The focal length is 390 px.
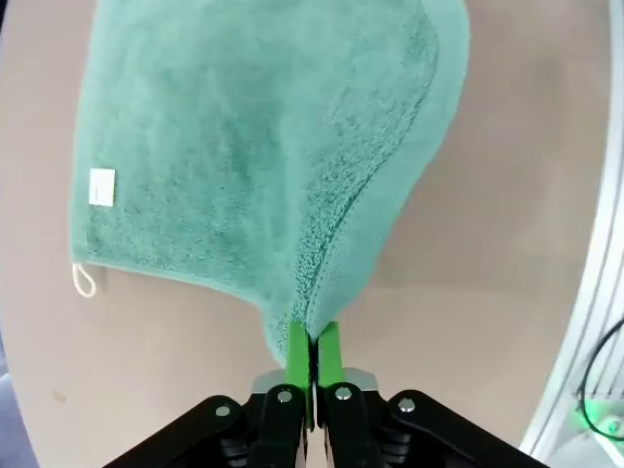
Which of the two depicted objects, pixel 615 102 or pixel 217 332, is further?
pixel 615 102

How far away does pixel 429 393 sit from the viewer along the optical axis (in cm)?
29.3

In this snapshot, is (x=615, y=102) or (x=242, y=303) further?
(x=615, y=102)

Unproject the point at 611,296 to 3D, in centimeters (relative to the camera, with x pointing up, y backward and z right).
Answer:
(-7.5, -37.8, 36.5)

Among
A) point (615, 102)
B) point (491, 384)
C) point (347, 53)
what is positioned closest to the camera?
point (347, 53)

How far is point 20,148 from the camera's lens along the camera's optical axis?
0.317 metres

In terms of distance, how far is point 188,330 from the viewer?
0.318 meters

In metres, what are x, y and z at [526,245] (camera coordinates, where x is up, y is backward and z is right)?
(-0.008, -0.260, 0.158)

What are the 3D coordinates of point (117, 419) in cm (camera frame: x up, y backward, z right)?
(-20.0, -35.9, -21.2)

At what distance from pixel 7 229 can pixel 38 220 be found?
62mm

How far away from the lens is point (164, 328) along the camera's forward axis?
0.322 metres

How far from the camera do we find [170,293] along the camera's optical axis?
12.37 inches

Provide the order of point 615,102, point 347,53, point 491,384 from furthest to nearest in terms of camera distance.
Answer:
point 615,102 → point 491,384 → point 347,53

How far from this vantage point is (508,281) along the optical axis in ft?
0.876

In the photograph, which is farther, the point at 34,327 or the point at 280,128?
the point at 34,327

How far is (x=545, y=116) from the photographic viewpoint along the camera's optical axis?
9.46 inches

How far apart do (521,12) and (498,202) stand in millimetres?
145

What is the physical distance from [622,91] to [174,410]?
595mm

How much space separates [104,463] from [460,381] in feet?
1.387

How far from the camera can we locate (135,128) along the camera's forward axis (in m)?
0.291

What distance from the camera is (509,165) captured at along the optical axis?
0.252 m

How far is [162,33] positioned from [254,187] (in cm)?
15.0

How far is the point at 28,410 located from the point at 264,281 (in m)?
0.413
